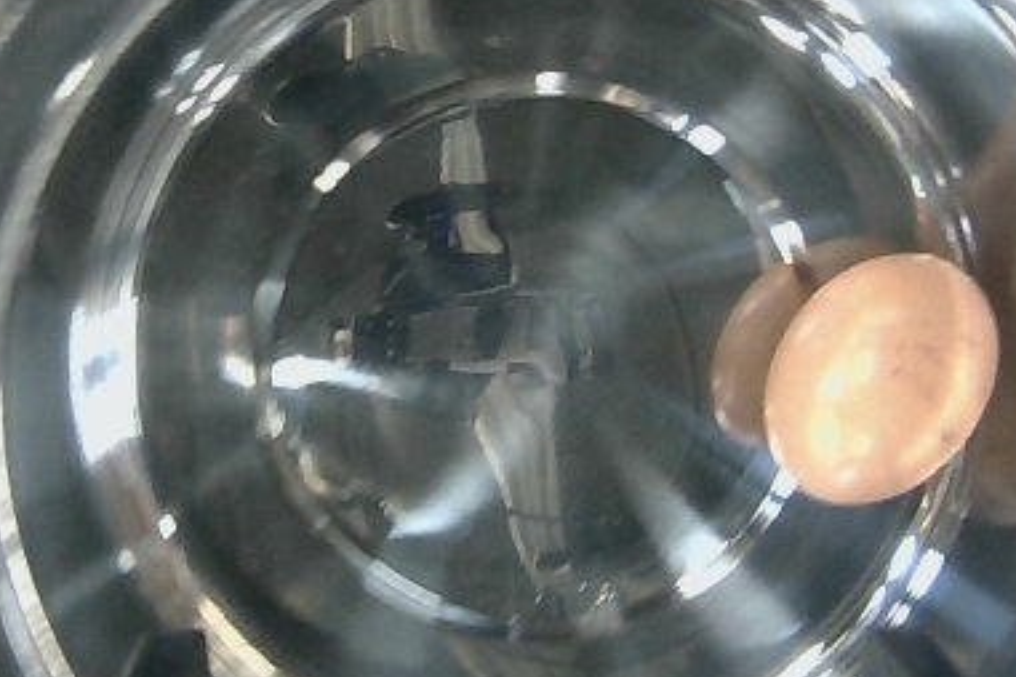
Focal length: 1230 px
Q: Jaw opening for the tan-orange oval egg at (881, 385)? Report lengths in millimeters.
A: Somewhere near 58 mm.
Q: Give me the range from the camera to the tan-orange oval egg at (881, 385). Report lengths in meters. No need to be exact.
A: It's 0.27 m away.
